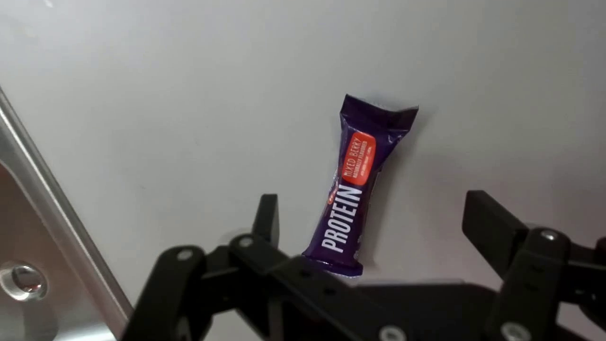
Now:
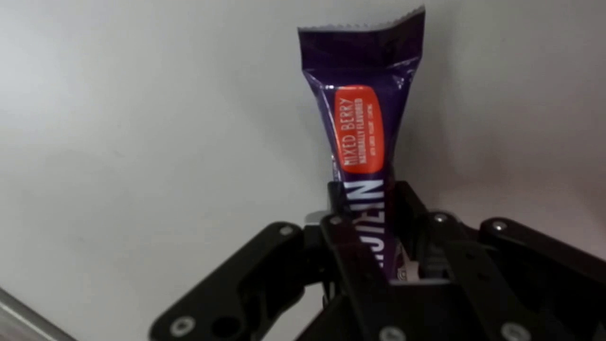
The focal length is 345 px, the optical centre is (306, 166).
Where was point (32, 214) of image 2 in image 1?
[118, 158]
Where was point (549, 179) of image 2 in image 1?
[460, 259]
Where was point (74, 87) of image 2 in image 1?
[189, 93]
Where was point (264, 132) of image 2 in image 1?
[296, 165]
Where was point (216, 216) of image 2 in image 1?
[241, 205]
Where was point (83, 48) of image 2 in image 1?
[207, 73]
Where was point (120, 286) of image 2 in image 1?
[153, 228]
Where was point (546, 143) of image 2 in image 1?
[465, 235]
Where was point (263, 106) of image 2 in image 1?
[303, 149]
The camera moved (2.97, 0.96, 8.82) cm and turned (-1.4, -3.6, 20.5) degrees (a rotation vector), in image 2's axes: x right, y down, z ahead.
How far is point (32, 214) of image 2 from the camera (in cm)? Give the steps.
Match in image 1: (118, 158)
Lens distortion: small
With the camera's turn undone = (118, 158) rotated by (1.4, 3.6, -20.5) degrees = (152, 211)
Disparity in x = 152 − 32 = 120 px
Pixels from centre = 152 − 306 = -154 px
Depth = (focal length × move right − pixels from centre × move ahead) ÷ disparity = (345 × 2.97 − (-154) × 8.82) ÷ 120 = (1024.65 − (-1358.28)) ÷ 120 = 2382.93 ÷ 120 = 19.9 cm
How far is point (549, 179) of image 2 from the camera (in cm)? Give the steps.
Match in image 1: (460, 259)
Lens distortion: small
With the camera's turn undone = (460, 259) rotated by (1.4, 3.6, -20.5) degrees = (508, 188)
Disparity in x = 508 − 549 = -41 px
Pixels from centre = 508 − 306 = 202 px
Depth = (focal length × move right − pixels from centre × move ahead) ÷ disparity = (345 × 2.97 − 202 × 8.82) ÷ (-41) = (1024.65 − 1781.64) ÷ (-41) = -756.99 ÷ (-41) = 18.5 cm
